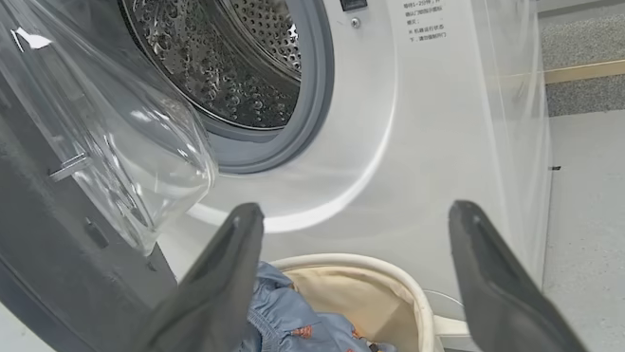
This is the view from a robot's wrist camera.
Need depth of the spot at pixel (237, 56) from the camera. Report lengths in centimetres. about 84.9 centimeters
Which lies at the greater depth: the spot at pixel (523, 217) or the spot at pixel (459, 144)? the spot at pixel (523, 217)
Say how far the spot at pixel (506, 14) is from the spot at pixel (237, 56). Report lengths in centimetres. about 51.9 centimeters
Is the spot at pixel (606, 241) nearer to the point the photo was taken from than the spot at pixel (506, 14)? nope
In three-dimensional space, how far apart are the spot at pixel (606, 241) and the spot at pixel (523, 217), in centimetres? about 30.4 centimeters
